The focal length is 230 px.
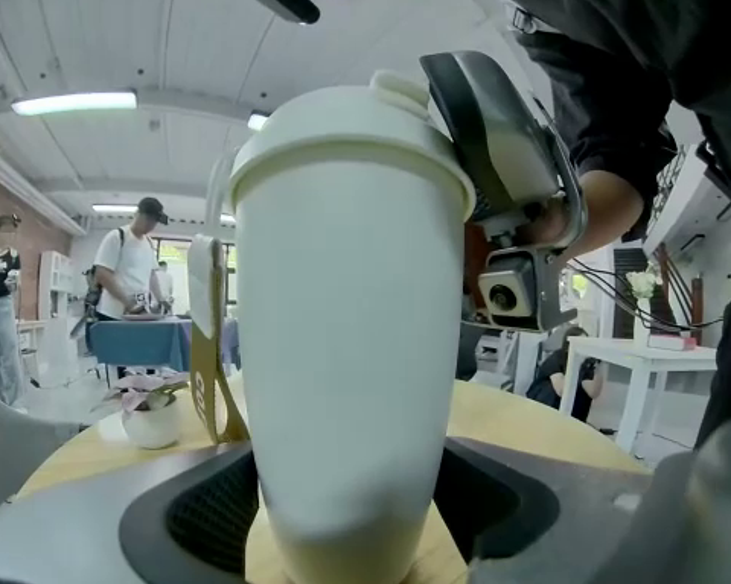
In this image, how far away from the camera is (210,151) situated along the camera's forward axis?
2468 mm

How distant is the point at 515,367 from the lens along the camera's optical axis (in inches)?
87.91

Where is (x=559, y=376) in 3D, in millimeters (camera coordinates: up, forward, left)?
(-536, 1280, -1357)

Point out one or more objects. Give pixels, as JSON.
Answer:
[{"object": "white bottle", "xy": [347, 314]}]

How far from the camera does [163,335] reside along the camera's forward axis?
35.84 inches

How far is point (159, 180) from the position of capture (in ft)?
8.93

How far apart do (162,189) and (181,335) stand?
3504mm

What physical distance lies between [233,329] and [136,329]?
0.81 meters

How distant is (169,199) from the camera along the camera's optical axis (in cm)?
307.7

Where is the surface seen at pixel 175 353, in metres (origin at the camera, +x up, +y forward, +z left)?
(-0.282, 0.911, 0.942)

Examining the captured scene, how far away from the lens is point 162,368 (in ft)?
2.92

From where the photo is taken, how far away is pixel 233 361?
1680 mm

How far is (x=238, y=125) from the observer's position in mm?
1926
